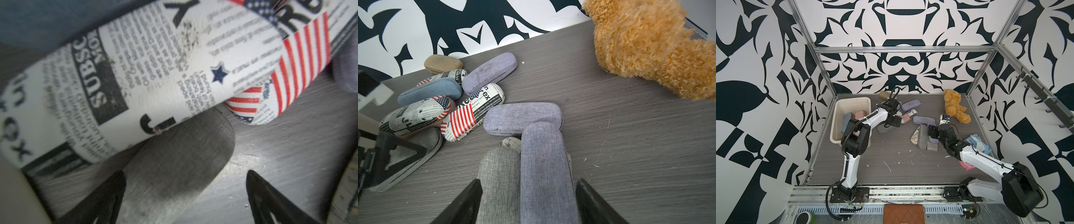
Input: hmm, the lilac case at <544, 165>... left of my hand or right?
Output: Right
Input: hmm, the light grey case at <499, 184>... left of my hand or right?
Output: Left
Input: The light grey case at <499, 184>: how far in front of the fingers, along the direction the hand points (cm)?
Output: 3.8 cm
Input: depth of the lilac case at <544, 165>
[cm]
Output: 15.5 cm
